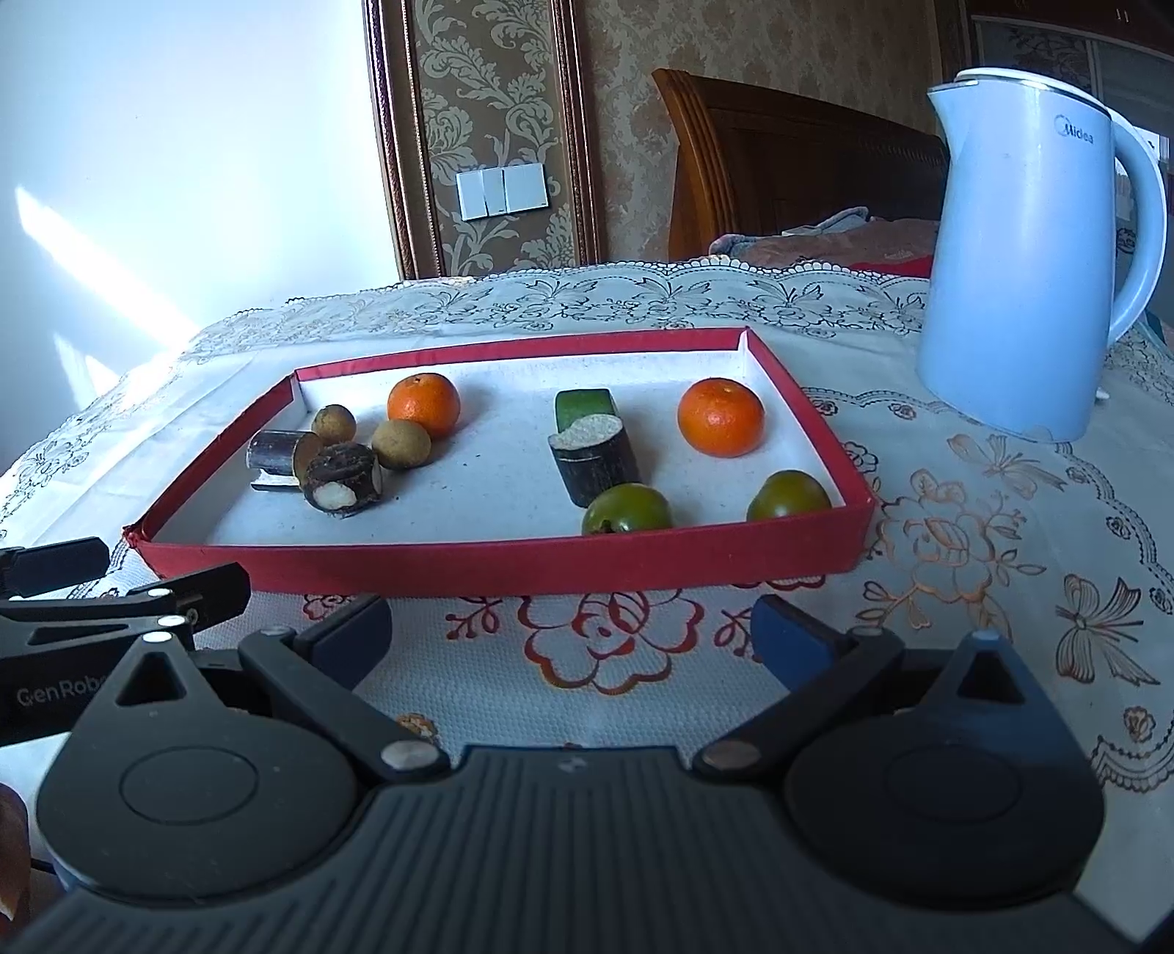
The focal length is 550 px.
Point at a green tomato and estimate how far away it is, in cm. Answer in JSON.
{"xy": [625, 508], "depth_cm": 19.5}
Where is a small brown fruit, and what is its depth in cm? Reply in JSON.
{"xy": [401, 445], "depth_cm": 27.6}
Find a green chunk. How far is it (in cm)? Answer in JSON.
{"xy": [572, 405], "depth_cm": 26.6}
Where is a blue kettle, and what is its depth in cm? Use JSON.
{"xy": [1025, 316], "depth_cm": 23.6}
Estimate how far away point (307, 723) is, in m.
0.062
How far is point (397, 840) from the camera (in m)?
0.041
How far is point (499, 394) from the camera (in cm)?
35.0
